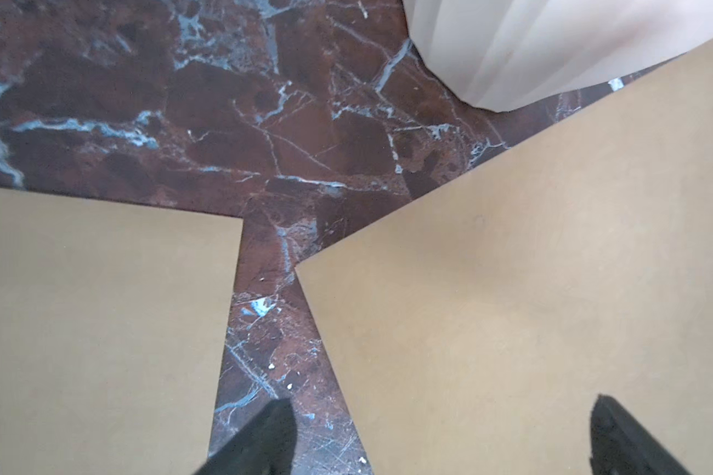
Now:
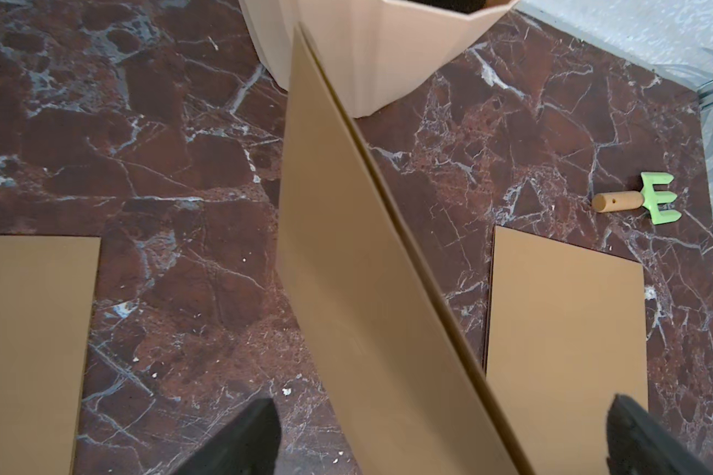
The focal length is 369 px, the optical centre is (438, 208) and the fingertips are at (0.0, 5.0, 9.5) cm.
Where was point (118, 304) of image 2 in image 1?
[257, 299]
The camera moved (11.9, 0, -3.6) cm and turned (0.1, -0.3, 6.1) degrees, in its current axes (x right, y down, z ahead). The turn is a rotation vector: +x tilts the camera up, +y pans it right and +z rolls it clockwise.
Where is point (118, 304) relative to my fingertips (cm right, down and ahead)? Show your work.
Same point in image 1: (257, 299)
Lens distortion: small
With the camera's turn undone = (257, 299) rotated by (-0.1, 0.3, -6.1) degrees = (270, 318)
Parallax in x = 270 - 118 = 152 px
Pixels from centre = 270 - 438 = -168 px
Depth = (focal length * move right - pixels from centre * move ahead) / parallax = (369 * 11.9 - (-168) * (-3.6)) / 152 = (4391.1 - 604.8) / 152 = 3786.3 / 152 = 24.9 cm
Right of the camera ~ -21.7 cm
Down from the camera ~ 6.1 cm
Offset = (right, down, depth) - fingertips = (-21.7, 6.1, 24.9) - (0.0, 5.0, 9.5) = (-21.7, 1.1, 15.4) cm
If I closed now, would that point be between the fingertips? no
